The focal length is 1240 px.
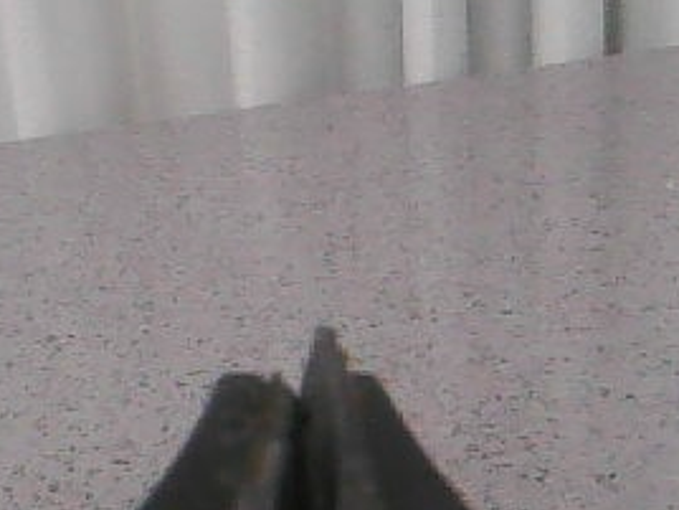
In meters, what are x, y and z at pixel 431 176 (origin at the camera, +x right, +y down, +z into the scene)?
(0.048, -0.041, 0.639)

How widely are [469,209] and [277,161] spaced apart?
0.415ft

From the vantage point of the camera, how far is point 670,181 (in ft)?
2.002

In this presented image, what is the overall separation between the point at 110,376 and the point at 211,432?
0.381 m

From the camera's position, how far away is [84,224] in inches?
24.16

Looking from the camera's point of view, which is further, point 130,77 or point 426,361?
point 130,77

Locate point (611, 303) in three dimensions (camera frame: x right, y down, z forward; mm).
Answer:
(109, 19, 505)

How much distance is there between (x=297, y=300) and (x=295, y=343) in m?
0.036

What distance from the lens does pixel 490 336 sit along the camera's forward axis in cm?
48.7

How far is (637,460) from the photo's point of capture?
1.345ft

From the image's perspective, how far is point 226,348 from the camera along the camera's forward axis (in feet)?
1.619

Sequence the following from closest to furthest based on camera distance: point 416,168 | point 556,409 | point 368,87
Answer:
point 556,409
point 416,168
point 368,87

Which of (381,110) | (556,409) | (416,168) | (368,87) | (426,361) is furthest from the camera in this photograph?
(368,87)

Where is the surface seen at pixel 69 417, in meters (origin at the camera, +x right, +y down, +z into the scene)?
(-0.099, 0.059, 0.456)

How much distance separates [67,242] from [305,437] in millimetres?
498

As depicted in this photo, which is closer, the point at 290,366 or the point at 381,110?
the point at 290,366

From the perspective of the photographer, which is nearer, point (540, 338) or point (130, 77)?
point (540, 338)

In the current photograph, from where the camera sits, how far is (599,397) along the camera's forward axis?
44.4cm

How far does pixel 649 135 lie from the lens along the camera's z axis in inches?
26.28

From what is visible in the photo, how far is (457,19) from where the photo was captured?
30.30 inches

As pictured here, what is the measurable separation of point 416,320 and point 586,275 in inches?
3.11

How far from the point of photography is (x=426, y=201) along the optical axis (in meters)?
0.610

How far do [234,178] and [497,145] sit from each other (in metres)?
0.143
